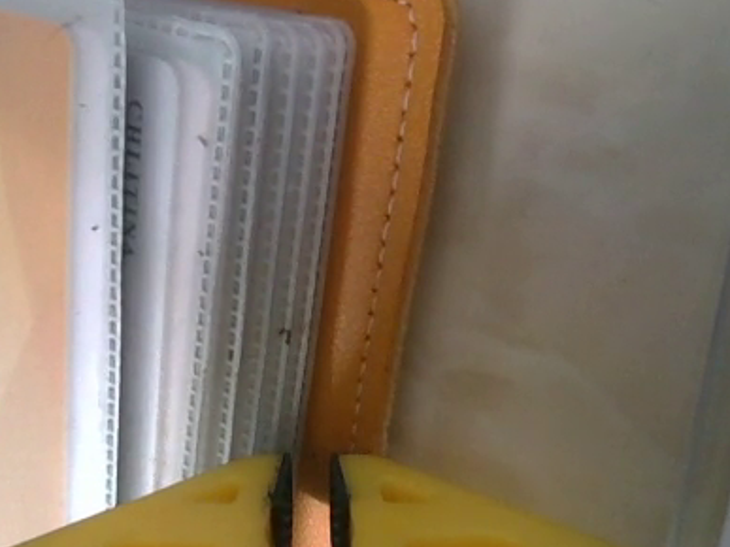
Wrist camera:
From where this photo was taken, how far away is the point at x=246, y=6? 8.3 centimetres
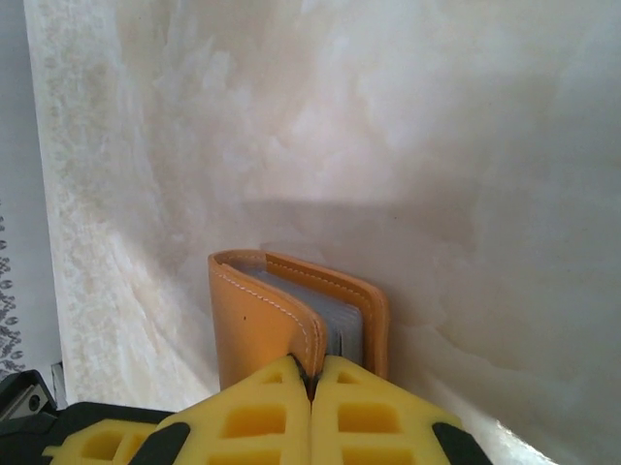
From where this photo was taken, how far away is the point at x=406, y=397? 7.1 centimetres
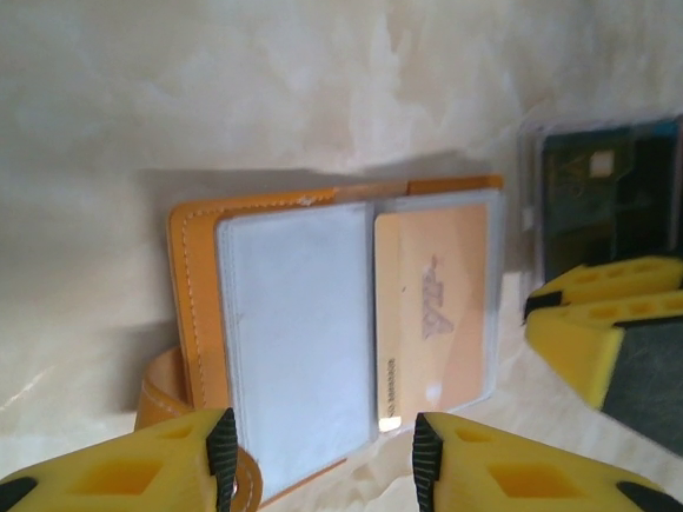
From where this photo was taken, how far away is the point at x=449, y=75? 19.9 centimetres
